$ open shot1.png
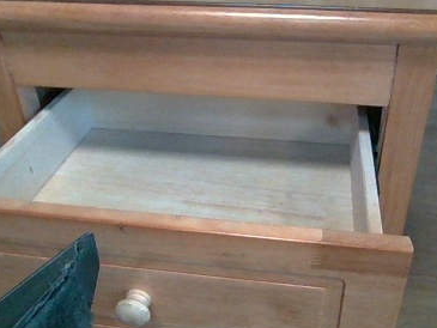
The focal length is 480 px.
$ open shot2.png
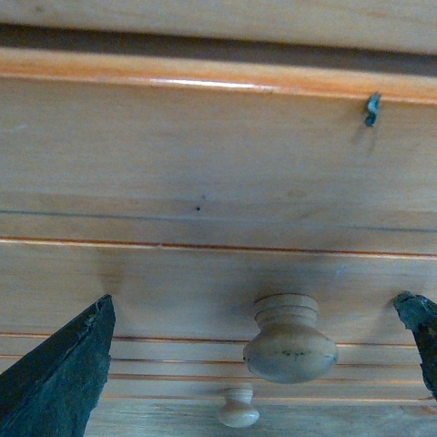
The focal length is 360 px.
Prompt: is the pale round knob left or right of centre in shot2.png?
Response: right

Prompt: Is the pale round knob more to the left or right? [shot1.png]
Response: left

